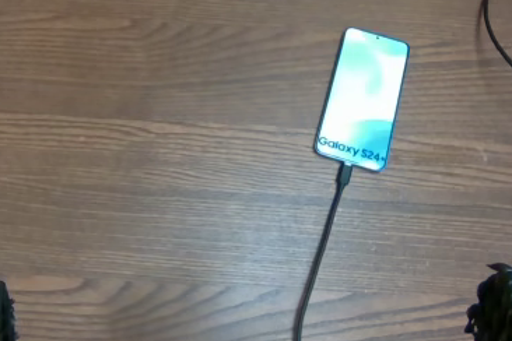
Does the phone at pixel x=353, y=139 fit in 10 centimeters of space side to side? yes
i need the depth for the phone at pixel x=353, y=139 47.4 centimeters
